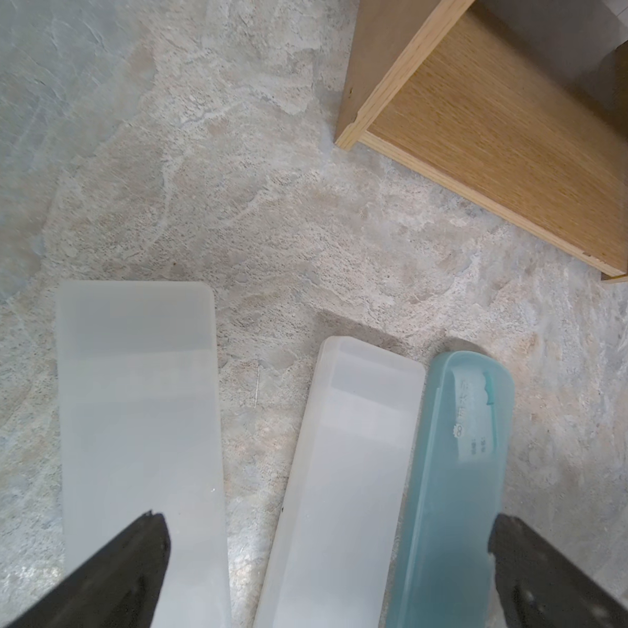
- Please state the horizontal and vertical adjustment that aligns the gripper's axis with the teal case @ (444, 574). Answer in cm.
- Right by 8 cm; down by 16 cm.
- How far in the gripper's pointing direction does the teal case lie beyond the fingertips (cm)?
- 8 cm.
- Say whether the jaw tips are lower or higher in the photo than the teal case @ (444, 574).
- Higher.
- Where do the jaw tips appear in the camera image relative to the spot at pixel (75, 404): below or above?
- Below.
